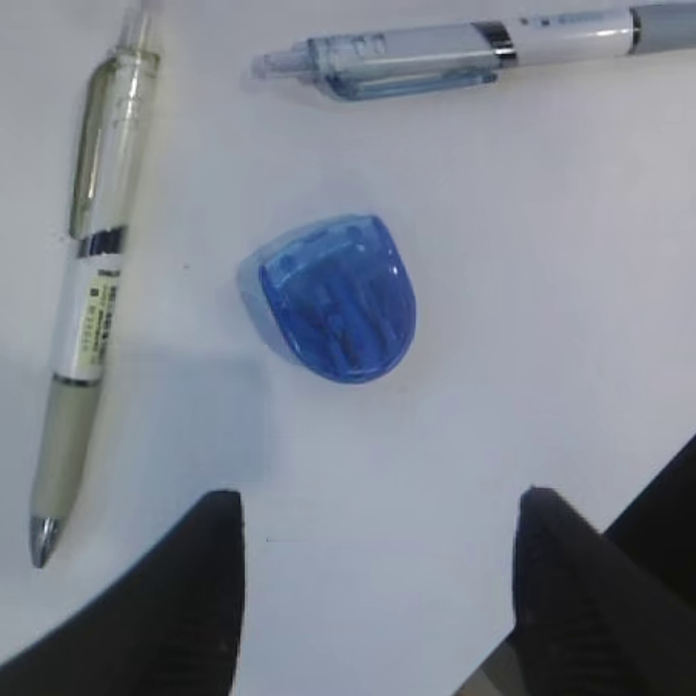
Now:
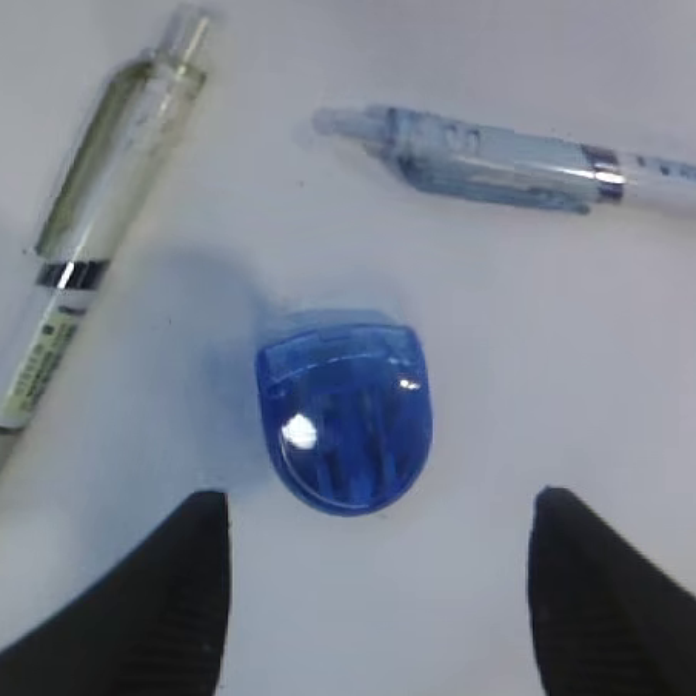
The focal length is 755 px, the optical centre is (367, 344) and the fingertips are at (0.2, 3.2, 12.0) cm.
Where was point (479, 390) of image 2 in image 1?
[451, 260]
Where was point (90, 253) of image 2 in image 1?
[110, 222]
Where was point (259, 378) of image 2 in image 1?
[264, 288]
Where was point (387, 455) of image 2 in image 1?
[384, 321]
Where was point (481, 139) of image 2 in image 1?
[386, 42]
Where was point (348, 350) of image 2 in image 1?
[329, 244]
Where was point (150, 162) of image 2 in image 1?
[135, 136]
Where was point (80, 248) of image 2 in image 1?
[102, 220]
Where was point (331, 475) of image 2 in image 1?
[342, 349]
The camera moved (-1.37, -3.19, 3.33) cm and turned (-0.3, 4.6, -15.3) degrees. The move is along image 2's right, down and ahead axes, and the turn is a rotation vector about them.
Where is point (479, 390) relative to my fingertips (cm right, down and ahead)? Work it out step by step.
Match in image 1: (451, 260)
Lens distortion: small
With the camera's turn undone = (451, 260) rotated by (0.3, -4.6, 15.3) degrees = (410, 274)
Parallax in y = 274 − 390 = -116 px
Pixels from centre = 274 − 344 = -70 px
Depth = (focal length × move down − pixels from centre × move ahead) ÷ parallax = (755 × (-3.19) − (-70) × 3.33) ÷ (-116) = (-2408.45 − (-233.1)) ÷ (-116) = -2175.35 ÷ (-116) = 18.8 cm
Right of the camera = (x − centre x) × depth ÷ focal length = (479 − 367) × 18.8 ÷ 755 = 2.8 cm
Down from the camera = (y − centre y) × depth ÷ focal length = (390 − 344) × 18.8 ÷ 755 = 1.1 cm
Offset = (right, down, depth) − fingertips = (2.8, 1.1, 18.8) − (0.2, 3.2, 12.0) = (2.6, -2.1, 6.8) cm
Between the fingers? no
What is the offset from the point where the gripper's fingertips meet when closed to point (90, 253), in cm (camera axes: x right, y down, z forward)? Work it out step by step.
Match in image 1: (110, 222)
Lens distortion: small
With the camera's turn undone = (110, 222) rotated by (0.3, -4.6, 15.3) degrees = (84, 141)
Parallax in y = 141 − 253 = -112 px
Pixels from centre = 141 − 344 = -203 px
Depth = (focal length × move down − pixels from centre × move ahead) ÷ parallax = (755 × (-3.19) − (-203) × 3.33) ÷ (-112) = (-2408.45 − (-675.99)) ÷ (-112) = -1732.46 ÷ (-112) = 15.5 cm
Right of the camera = (x − centre x) × depth ÷ focal length = (90 − 367) × 15.5 ÷ 755 = -5.7 cm
Down from the camera = (y − centre y) × depth ÷ focal length = (253 − 344) × 15.5 ÷ 755 = -1.9 cm
Offset = (right, down, depth) − fingertips = (-5.7, -1.9, 15.5) − (0.2, 3.2, 12.0) = (-5.9, -5.1, 3.5) cm
Between the fingers? no
